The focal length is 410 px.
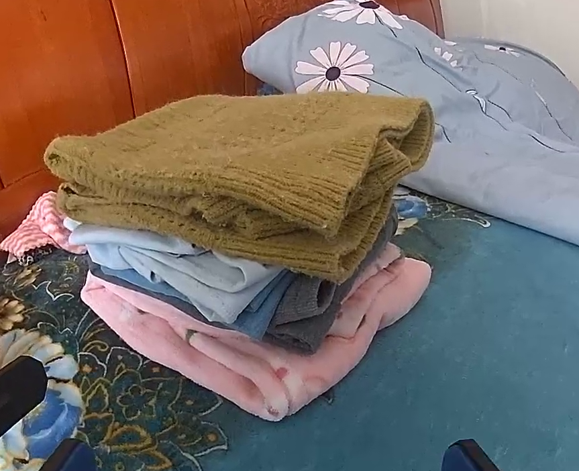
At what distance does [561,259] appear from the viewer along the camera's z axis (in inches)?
18.20

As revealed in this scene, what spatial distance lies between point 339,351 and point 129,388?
0.18 m

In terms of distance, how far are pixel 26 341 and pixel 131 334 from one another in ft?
0.47

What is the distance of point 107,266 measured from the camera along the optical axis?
33.7 cm

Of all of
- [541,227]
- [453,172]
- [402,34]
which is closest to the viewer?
[541,227]

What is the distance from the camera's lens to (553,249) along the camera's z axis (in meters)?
0.48

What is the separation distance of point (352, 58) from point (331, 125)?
495mm

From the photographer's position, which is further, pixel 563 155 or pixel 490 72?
pixel 490 72

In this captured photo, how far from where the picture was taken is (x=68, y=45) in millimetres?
565

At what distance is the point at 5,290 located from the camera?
1.523ft

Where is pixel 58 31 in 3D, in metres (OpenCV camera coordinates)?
(-0.365, -0.363, 0.545)

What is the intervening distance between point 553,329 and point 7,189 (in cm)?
77.4

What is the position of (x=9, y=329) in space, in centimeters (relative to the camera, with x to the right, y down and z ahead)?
(-33.0, 9.5, 39.2)

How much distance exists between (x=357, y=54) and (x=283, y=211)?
609mm

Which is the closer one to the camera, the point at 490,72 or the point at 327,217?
the point at 327,217

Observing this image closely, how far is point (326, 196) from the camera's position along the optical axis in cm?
21.2

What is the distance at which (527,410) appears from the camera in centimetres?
26.8

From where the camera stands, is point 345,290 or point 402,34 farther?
point 402,34

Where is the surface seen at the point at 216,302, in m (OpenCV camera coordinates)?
(-0.044, 0.040, 0.244)

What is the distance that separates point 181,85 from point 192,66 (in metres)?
0.05

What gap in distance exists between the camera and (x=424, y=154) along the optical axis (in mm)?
314

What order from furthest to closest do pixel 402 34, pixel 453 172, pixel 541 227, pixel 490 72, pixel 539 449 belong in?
1. pixel 490 72
2. pixel 402 34
3. pixel 453 172
4. pixel 541 227
5. pixel 539 449

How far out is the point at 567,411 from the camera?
26.0 cm
